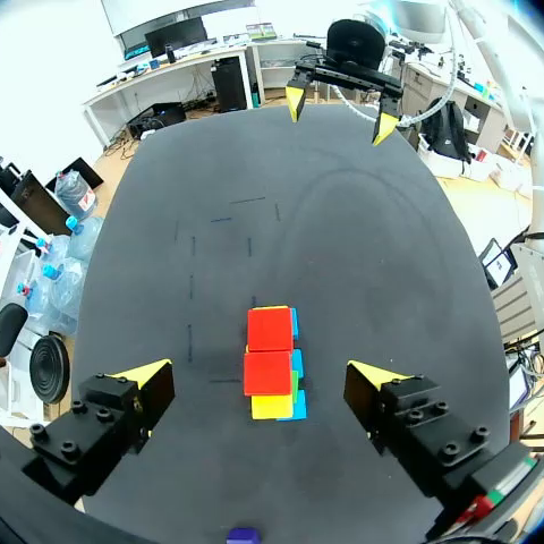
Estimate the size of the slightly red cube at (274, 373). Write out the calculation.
Physical size: about 3.1 cm
Endpoints: (244, 374), (291, 373)
Apparent size = sqrt((291 - 244)^2 + (374 - 373)^2) = 47 px
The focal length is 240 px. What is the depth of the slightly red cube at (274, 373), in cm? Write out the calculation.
Depth = focal length * physical size / apparent size = 240 * 3.1 / 47 = 15.8 cm
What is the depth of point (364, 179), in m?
0.370
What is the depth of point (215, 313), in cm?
29.6
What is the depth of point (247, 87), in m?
1.734
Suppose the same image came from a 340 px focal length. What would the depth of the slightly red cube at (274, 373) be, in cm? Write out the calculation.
Depth = focal length * physical size / apparent size = 340 * 3.1 / 47 = 22.4 cm
